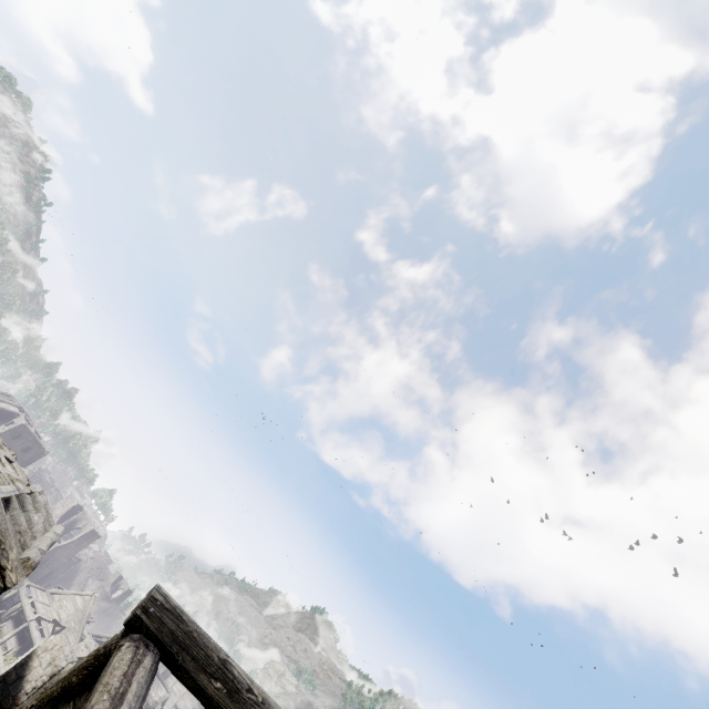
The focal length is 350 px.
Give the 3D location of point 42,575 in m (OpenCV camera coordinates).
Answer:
(-44.95, 31.85, 51.09)

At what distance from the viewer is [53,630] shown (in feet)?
93.2

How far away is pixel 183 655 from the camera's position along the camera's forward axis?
148 inches

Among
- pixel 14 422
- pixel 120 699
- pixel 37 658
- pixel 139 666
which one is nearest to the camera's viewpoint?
pixel 120 699

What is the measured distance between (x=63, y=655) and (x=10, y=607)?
3432 cm

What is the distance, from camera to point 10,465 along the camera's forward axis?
13.3 meters

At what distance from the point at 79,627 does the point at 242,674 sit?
43.6 meters

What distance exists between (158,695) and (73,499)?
32165mm

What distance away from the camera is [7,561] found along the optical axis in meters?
9.20

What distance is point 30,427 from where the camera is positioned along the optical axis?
4672 cm

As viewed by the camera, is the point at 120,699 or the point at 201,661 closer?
the point at 120,699

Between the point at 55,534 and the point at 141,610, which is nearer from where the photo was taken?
the point at 141,610

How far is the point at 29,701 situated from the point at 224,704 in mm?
2584

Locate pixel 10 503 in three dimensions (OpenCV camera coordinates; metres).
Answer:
(-10.76, 4.66, 11.09)

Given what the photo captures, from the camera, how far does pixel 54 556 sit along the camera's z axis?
1987 inches

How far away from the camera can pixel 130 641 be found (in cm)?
353

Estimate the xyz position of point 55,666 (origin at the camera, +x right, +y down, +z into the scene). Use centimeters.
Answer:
(-1186, 1238, 1408)

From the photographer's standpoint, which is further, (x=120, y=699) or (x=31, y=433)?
(x=31, y=433)

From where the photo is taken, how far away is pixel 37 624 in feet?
103

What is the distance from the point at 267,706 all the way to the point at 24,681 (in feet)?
57.2

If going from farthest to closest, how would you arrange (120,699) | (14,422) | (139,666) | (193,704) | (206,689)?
(193,704)
(14,422)
(206,689)
(139,666)
(120,699)

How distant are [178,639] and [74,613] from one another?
45.0 m

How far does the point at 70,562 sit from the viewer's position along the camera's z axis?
184 ft
